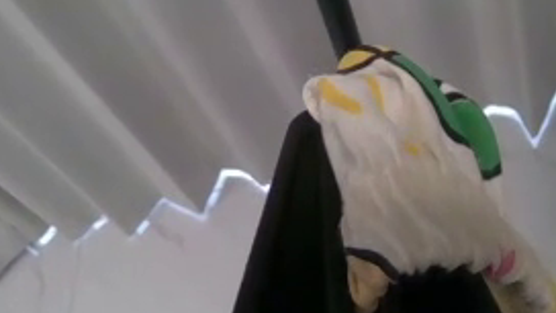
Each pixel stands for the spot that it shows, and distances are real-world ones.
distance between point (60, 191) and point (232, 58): 0.5 m
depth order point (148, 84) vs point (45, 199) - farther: point (45, 199)
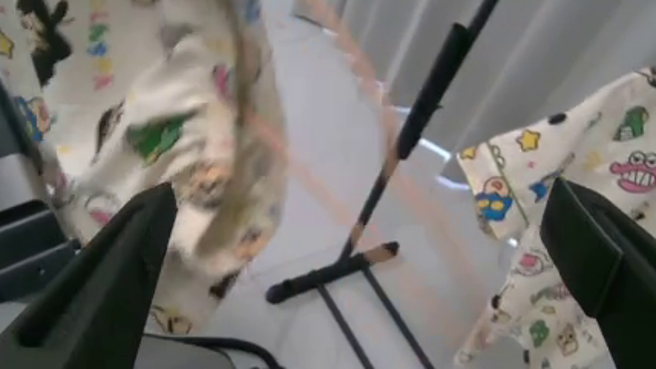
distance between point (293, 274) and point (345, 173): 0.4 m
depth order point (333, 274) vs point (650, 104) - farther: point (333, 274)
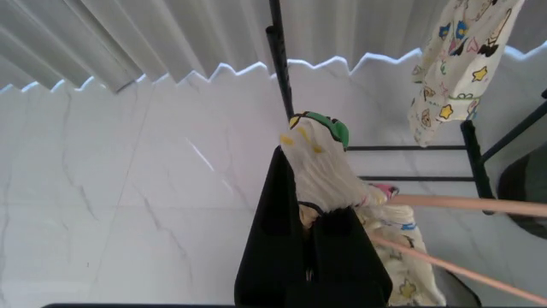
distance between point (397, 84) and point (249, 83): 0.7 m
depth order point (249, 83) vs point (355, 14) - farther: point (249, 83)
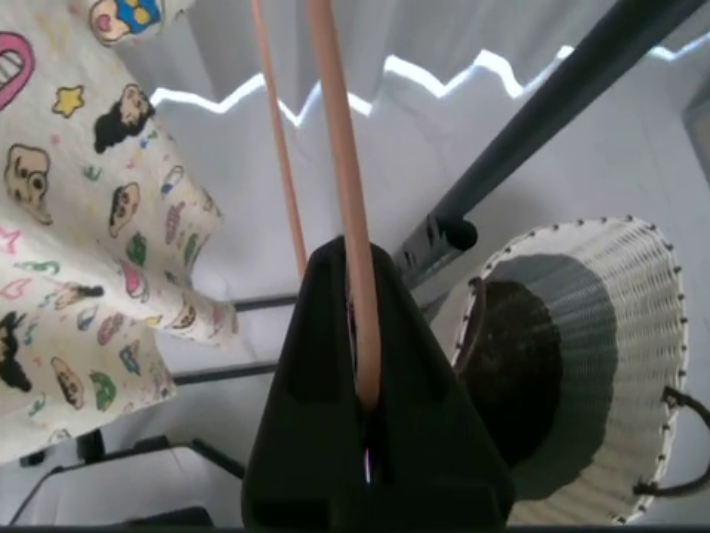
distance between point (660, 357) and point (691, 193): 0.8 m
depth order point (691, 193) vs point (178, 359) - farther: point (691, 193)
